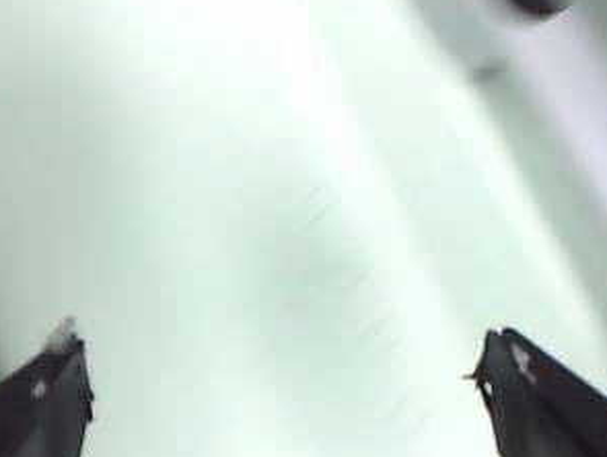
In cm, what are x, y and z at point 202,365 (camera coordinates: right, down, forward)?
(-2.3, 3.1, 21.5)

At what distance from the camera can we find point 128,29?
23.6 cm

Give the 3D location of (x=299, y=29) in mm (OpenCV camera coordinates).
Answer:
(-1, -53, 247)

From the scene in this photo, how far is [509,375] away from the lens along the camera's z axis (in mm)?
110

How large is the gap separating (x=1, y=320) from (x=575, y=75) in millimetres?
144

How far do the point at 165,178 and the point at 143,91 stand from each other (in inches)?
0.94

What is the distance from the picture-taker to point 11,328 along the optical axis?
211mm

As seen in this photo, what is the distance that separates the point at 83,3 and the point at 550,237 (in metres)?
0.135

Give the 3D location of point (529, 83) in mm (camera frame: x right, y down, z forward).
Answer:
(54, -35, 223)

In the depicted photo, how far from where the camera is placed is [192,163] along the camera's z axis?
0.229 meters

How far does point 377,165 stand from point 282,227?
0.031 meters

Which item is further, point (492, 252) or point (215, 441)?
point (492, 252)

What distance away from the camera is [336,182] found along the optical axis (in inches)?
9.25

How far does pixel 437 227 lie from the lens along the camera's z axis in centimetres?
23.7

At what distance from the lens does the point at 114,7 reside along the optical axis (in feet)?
0.780

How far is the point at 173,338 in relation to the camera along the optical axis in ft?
0.707

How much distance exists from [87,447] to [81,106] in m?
0.080

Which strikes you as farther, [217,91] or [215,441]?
[217,91]

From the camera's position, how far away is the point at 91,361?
8.30 inches

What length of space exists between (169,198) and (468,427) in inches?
3.46

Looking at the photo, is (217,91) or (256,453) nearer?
(256,453)
